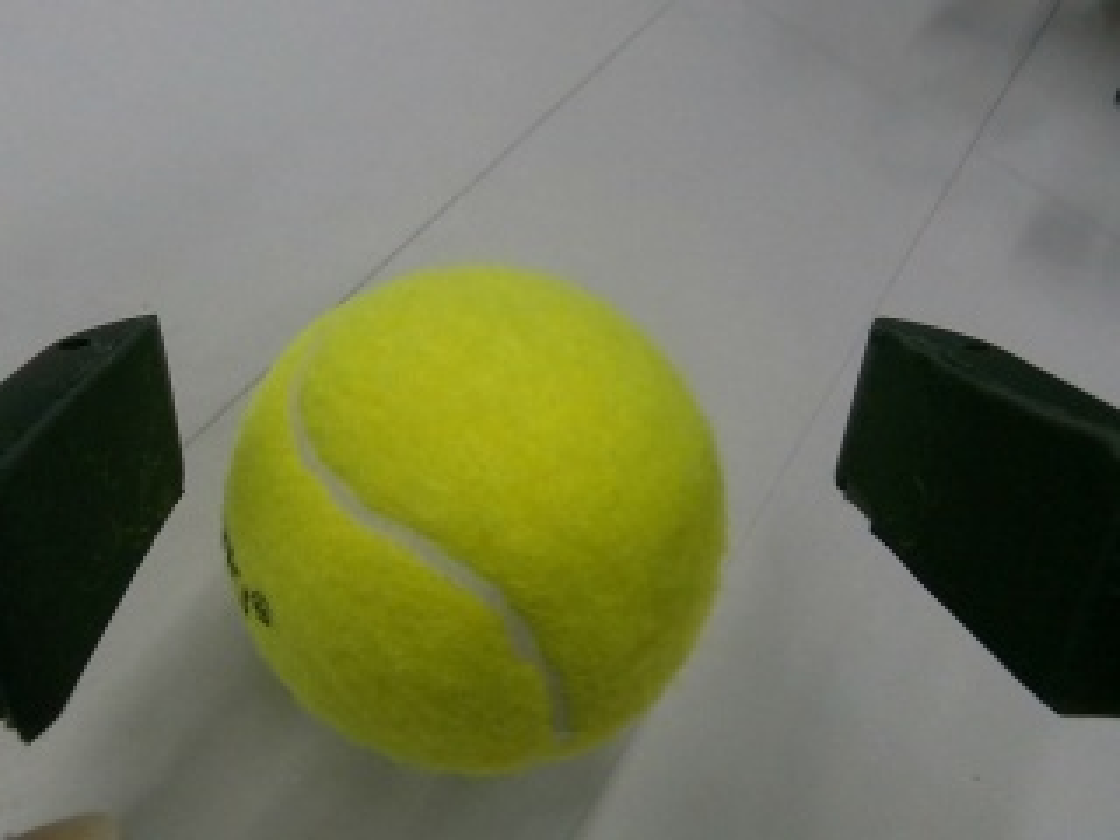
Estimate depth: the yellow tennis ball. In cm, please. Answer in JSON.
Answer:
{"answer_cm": 7.5}
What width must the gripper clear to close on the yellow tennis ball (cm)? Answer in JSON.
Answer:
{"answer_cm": 5.8}
